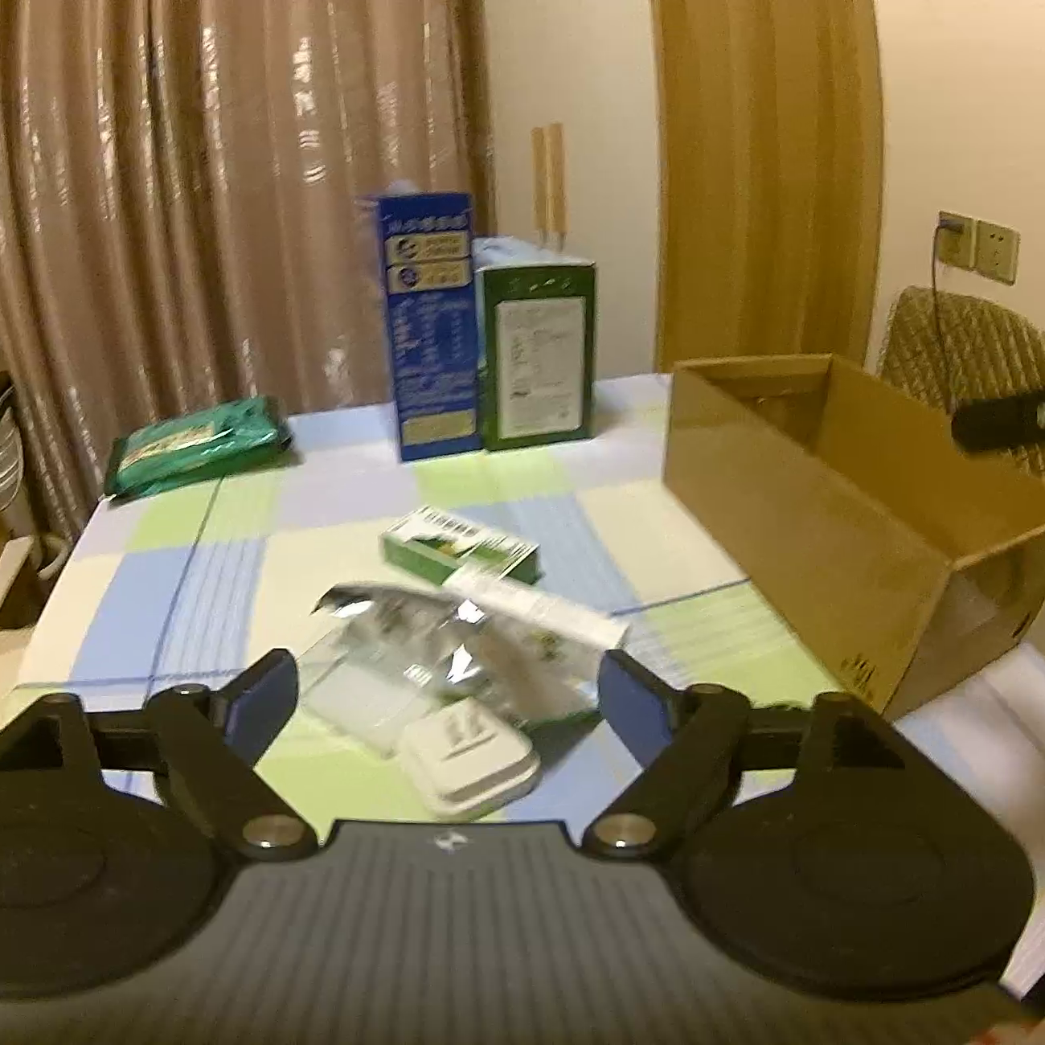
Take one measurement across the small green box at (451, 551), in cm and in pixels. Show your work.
Actual size ≈ 12.5 cm
Edge pixels: (387, 531), (538, 580)
Apparent size = sqrt((538 - 387)^2 + (580 - 531)^2) = 159 px
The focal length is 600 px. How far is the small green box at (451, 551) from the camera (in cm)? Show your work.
Depth = focal length * actual size / apparent size = 600 * 12.5 / 159 = 47.2 cm
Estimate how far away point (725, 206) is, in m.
0.733
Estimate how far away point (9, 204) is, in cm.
105.7
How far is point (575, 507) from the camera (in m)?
0.552
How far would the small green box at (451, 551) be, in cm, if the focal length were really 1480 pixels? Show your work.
Depth = focal length * actual size / apparent size = 1480 * 12.5 / 159 = 116.4 cm
